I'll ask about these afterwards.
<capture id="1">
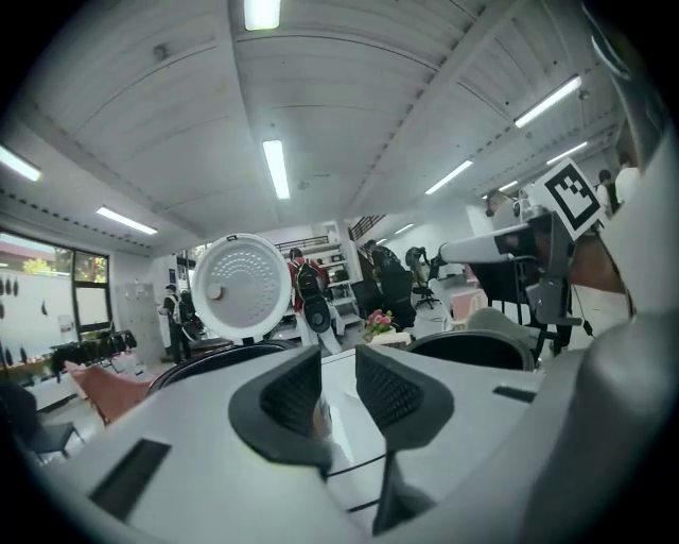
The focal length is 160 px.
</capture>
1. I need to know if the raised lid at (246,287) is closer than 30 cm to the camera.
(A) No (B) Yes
A
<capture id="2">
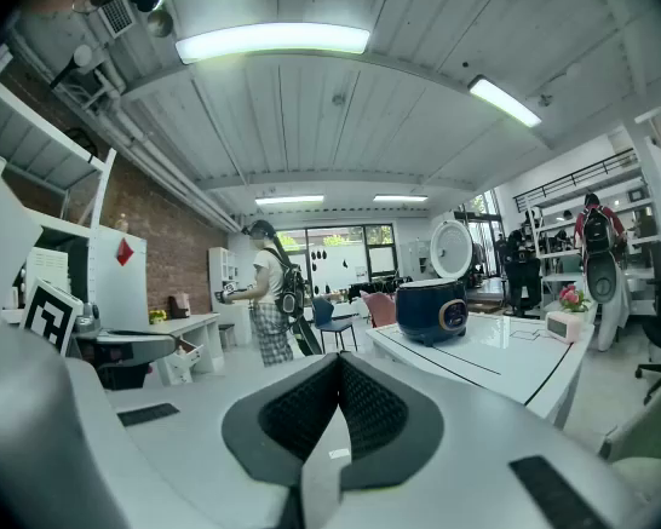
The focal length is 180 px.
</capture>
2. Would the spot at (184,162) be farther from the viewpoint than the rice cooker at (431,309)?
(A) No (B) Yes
B
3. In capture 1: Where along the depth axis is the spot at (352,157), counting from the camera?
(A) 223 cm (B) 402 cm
A
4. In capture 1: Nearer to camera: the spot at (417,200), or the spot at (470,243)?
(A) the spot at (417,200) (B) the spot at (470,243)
B
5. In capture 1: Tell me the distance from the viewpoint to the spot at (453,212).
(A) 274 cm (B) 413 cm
B
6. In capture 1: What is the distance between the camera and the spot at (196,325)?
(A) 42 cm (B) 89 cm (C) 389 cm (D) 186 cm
C
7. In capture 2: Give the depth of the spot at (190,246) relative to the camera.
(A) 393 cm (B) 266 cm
B
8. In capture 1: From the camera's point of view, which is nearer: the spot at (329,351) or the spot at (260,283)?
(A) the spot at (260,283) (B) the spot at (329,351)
A
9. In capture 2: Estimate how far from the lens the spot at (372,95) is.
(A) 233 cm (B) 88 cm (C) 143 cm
C
